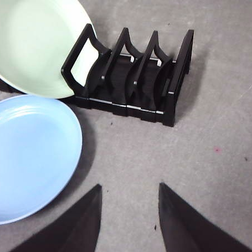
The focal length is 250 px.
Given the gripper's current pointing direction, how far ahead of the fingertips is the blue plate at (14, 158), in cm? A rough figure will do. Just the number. 22
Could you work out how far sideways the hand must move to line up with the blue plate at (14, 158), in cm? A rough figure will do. left by 17
